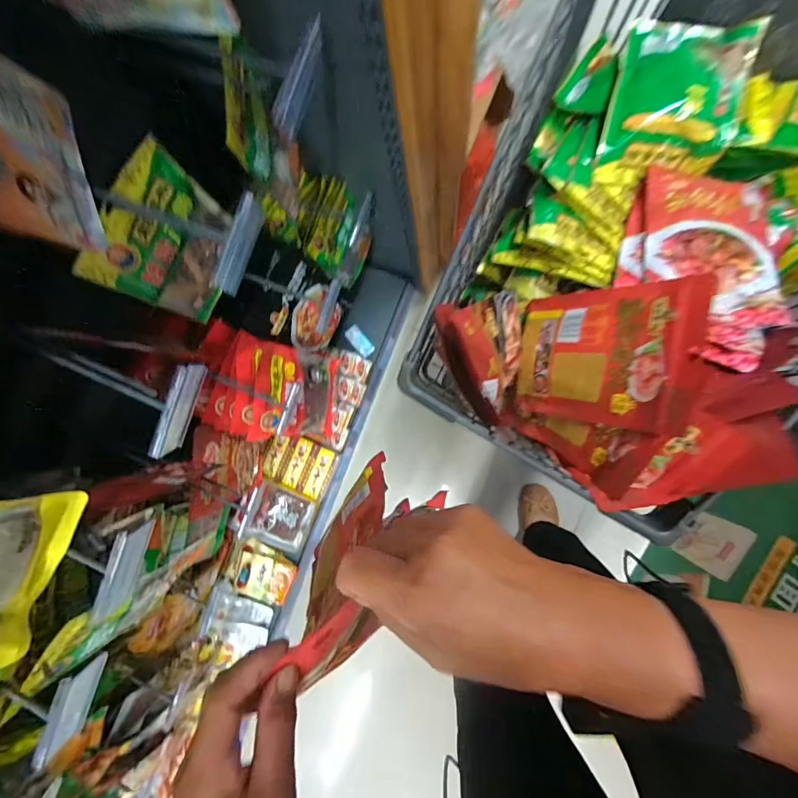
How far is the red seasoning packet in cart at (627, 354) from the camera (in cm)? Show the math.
Opposite edges: (518, 364), (700, 364)
Real span ≈ 21.4 cm
Span in the image = 700 − 518 = 182 px
Focal length ≈ 390 px
Depth = focal length × real span / span in the image = 390 × 21.4 / 182 = 45.9 cm
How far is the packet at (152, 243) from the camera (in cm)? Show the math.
Opposite edges: (155, 138), (87, 281)
Real span ≈ 19.7 cm
Span in the image = √((155 − 87)² + (281 − 138)²) = 158 px
Depth = focal length × real span / span in the image = 390 × 19.7 / 158 = 48.6 cm
